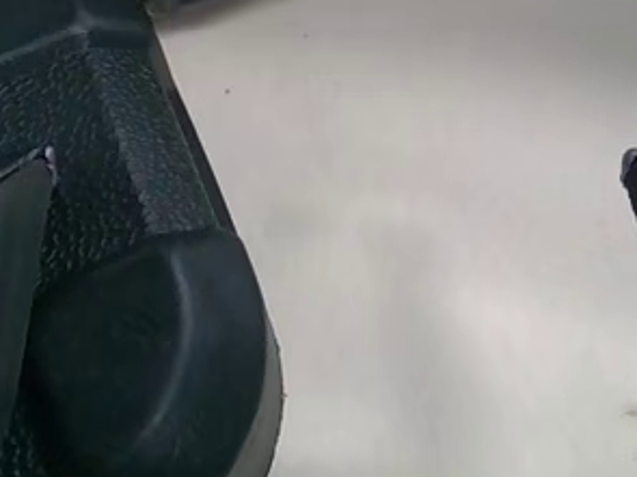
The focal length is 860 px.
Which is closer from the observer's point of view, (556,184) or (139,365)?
(139,365)

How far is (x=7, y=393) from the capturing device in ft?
0.28

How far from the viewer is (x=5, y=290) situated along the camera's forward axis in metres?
0.09

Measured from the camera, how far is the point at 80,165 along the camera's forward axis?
0.10m

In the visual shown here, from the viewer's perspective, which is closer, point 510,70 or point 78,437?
point 78,437

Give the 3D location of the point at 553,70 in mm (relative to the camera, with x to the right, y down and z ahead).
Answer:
(47, -34, 173)

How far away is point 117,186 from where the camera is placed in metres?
0.10

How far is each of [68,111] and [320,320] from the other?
0.06 m

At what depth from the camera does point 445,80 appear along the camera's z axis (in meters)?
0.17

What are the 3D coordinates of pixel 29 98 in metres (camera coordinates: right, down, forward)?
(-0.035, -0.017, 0.102)

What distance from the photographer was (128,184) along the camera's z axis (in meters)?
0.10

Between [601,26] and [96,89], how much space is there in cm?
11.8

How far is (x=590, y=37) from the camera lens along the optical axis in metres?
0.18

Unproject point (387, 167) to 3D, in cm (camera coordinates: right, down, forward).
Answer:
(1.3, -1.3, 16.0)

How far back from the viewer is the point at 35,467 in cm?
9.3

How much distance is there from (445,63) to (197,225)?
0.09 meters

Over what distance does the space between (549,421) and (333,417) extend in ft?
0.12

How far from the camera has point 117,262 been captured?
95 mm

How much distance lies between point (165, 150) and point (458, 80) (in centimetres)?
8.4

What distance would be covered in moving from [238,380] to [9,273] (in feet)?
0.09

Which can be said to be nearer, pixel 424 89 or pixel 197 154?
pixel 197 154
